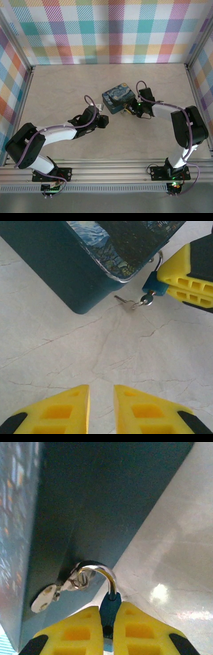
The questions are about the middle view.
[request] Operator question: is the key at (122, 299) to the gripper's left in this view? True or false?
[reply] false
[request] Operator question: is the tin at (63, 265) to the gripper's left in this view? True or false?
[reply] true
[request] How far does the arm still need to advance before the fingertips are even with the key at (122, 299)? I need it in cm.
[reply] I'd say 13.5cm.
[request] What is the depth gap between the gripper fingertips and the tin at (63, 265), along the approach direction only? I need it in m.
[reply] That'd be 0.075m.
